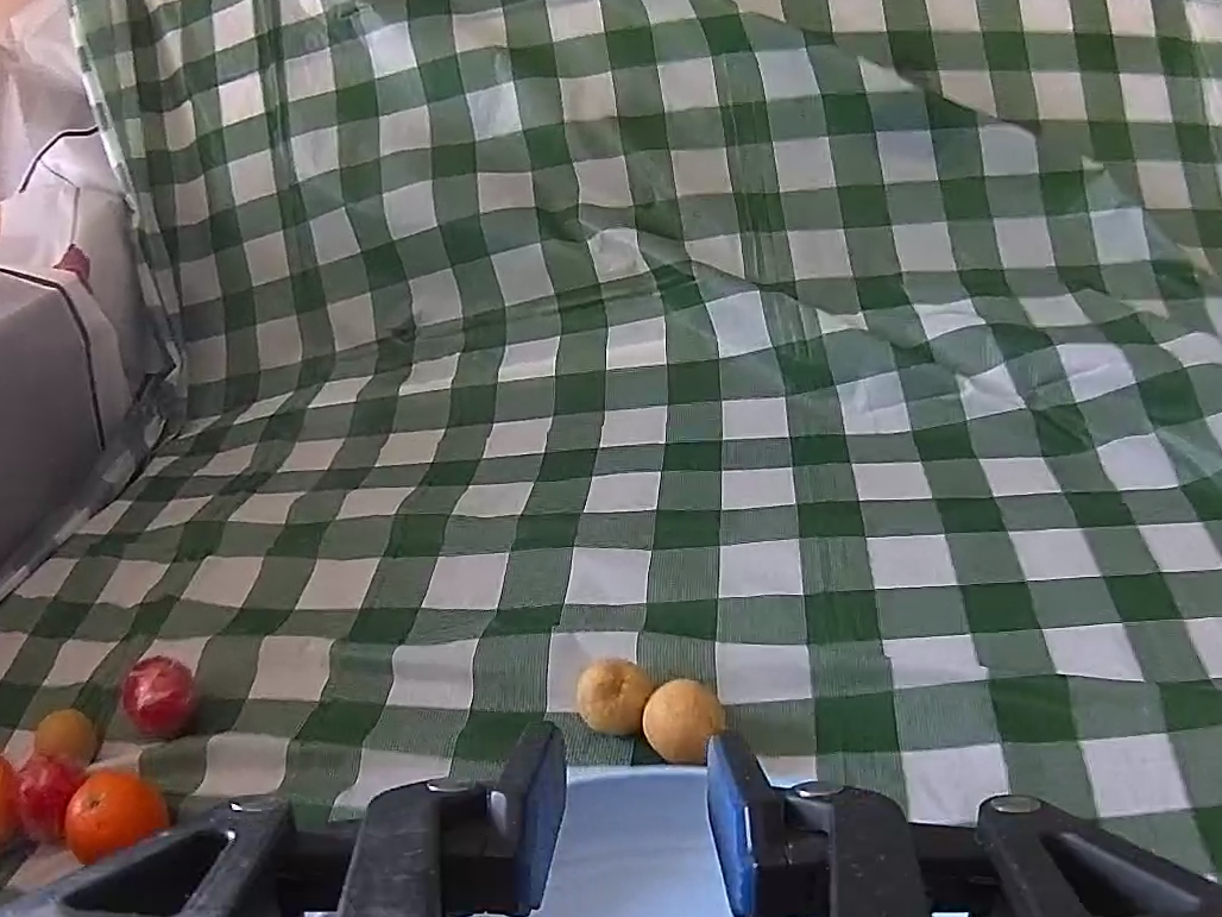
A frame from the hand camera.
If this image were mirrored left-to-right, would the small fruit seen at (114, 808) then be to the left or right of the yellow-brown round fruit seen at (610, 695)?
right
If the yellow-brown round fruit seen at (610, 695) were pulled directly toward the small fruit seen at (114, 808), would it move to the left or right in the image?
left
